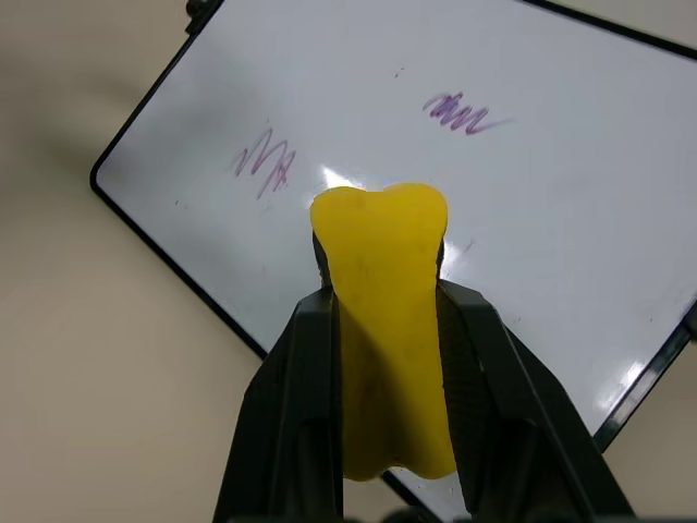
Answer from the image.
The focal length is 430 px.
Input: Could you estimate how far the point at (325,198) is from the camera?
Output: The camera is 10.2 centimeters from the point at (325,198).
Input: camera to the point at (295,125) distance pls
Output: 19.8 centimeters or so.
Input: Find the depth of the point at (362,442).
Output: About 9.1 centimeters.
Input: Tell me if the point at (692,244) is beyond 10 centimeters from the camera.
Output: yes
